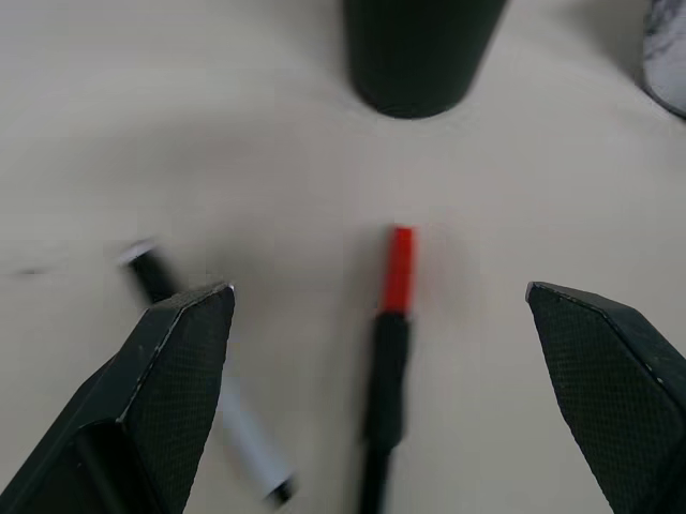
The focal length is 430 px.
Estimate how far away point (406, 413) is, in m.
0.144
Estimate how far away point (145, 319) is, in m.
0.074
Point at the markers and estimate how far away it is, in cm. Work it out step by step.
Pixel: (388, 321)
Endpoints: (370, 369), (406, 371)
Apparent size = √((406 − 370)² + (371 − 369)²) = 36 px
True size ≈ 1.3 cm
Distance = focal length × true size ÷ apparent size = 430 × 1.3 ÷ 36 = 15.5 cm
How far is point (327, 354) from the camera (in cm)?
15.3
